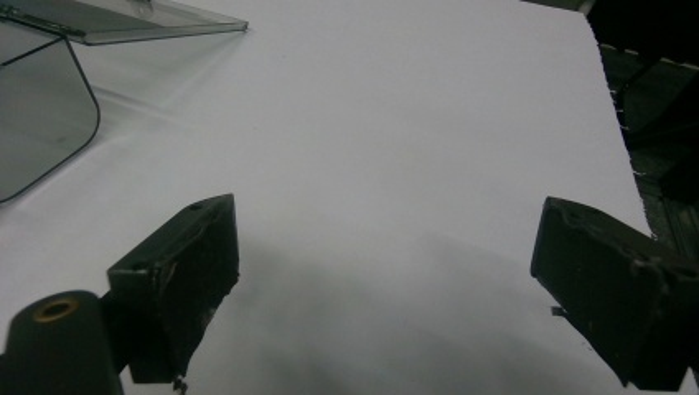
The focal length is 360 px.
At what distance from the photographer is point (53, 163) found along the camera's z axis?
15.0 cm

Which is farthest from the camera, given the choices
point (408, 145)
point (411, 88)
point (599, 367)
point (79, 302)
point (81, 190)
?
point (411, 88)

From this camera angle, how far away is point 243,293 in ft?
0.413

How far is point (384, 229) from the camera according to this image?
151 millimetres

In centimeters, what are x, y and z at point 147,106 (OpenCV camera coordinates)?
(-10.5, -4.8, 18.6)

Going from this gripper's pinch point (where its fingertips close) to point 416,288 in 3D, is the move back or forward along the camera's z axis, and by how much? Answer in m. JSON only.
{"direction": "forward", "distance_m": 0.022}

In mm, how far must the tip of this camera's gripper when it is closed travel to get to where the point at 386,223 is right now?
42

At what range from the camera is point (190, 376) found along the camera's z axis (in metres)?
0.107

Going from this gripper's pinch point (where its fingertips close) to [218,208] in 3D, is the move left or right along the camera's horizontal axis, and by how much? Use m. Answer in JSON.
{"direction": "left", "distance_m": 0.040}

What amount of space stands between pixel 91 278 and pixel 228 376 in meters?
0.060

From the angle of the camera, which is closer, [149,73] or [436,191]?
[436,191]

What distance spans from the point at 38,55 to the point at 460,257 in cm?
17.7

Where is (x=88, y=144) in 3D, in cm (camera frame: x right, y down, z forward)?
(-12.0, -2.4, 16.3)

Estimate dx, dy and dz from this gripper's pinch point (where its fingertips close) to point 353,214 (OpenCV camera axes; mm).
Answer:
(-7, 1, 42)

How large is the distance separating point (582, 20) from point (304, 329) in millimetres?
386

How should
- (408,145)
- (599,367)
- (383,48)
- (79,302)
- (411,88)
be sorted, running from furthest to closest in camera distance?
(383,48) → (411,88) → (408,145) → (599,367) → (79,302)

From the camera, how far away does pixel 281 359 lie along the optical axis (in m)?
0.113

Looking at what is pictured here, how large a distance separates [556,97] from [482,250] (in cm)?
15.0

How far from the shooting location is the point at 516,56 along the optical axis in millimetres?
270

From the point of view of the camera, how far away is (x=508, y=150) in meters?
0.195

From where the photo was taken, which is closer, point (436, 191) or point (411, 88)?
point (436, 191)

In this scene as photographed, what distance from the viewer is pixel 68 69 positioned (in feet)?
0.466

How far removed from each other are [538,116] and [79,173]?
245mm

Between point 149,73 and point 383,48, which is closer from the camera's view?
point 149,73

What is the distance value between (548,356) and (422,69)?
0.607 ft

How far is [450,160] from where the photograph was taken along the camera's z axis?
7.26 inches

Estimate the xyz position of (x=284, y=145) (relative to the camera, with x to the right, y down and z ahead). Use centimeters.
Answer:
(-3.2, -2.6, 17.8)
